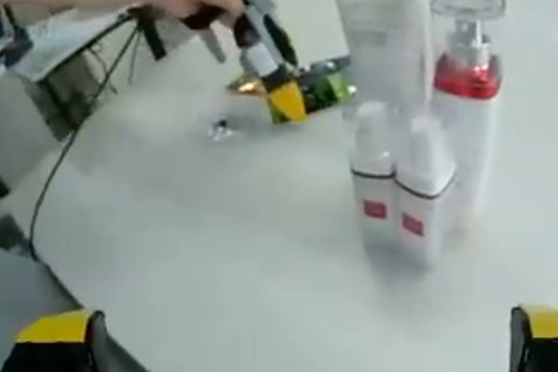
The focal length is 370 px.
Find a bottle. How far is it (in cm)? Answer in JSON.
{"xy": [426, 164], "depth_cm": 17.8}
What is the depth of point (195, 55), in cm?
64.7
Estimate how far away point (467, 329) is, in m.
0.197
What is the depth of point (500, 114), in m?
0.341
